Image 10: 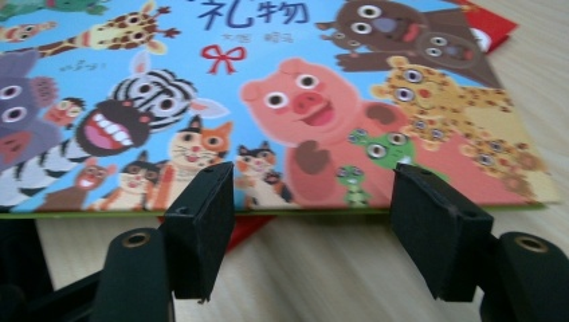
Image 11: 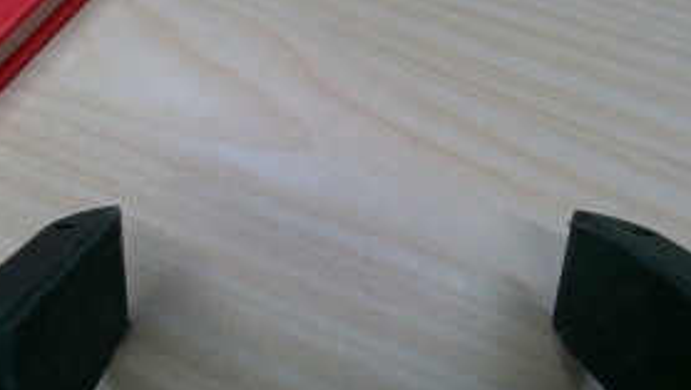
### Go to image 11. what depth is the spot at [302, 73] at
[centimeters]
~13.0 centimeters

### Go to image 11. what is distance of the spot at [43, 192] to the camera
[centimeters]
~10.8 centimeters

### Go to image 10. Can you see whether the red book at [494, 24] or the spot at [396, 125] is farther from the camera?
the red book at [494, 24]

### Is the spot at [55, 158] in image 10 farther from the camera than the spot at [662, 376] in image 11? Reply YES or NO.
YES

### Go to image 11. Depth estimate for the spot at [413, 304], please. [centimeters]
~10.4 centimeters

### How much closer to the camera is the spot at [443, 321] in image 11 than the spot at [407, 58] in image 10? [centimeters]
3.9 centimeters

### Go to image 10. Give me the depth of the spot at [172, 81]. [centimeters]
~13.6 centimeters

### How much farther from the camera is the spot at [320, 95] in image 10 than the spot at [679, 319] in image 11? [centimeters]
5.9 centimeters

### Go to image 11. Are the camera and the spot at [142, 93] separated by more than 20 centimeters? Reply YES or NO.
NO

